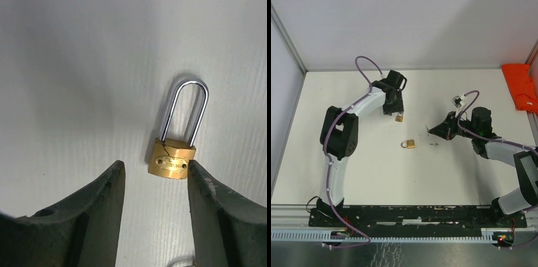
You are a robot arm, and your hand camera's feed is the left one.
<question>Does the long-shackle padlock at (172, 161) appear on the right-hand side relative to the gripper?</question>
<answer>Yes</answer>
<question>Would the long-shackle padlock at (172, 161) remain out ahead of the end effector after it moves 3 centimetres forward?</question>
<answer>No</answer>
